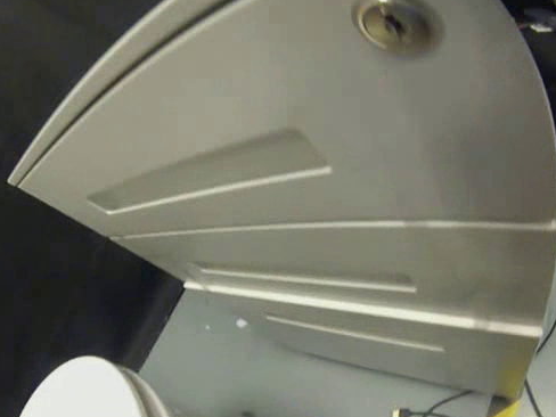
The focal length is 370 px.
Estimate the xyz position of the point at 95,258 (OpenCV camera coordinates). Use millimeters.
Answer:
(-499, 141, 931)

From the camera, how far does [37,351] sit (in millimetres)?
788

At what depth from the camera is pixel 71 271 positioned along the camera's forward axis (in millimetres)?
876

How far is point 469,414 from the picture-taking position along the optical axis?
0.924 ft

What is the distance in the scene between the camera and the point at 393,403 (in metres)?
0.34

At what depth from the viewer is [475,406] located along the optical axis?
285mm

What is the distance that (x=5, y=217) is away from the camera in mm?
736

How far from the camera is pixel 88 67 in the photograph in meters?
0.88

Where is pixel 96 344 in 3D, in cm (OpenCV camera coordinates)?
(-53.1, 44.7, 93.2)

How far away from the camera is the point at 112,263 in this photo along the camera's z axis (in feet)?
3.19

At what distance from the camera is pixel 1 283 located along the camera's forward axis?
2.367ft
